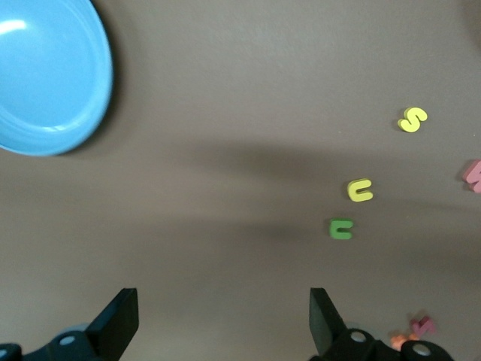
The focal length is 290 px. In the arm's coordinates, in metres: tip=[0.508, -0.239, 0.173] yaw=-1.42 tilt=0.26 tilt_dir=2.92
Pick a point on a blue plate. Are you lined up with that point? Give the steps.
Blue plate: at (55, 58)
Spot straight below the gripper: (248, 187)
Error right in the image: about -0.203 m
Error up in the image: about 0.141 m
Image right, in the arm's axes = (cos(yaw), sin(yaw)) = (cos(-1.42), sin(-1.42)) = (0.150, -0.989)
Image up, in the arm's axes = (-sin(yaw), cos(yaw)) = (0.989, 0.150)
Move = error right * image right + error up * image up = -0.203 * (0.150, -0.989) + 0.141 * (0.989, 0.150) = (0.109, 0.222) m
Goal = tip + move = (0.508, -0.239) + (0.109, 0.222) = (0.617, -0.017) m
Length of the move = sqrt(0.109^2 + 0.222^2) = 0.247 m
Lined up (within 0.02 m)? 0.247 >= 0.02, so no
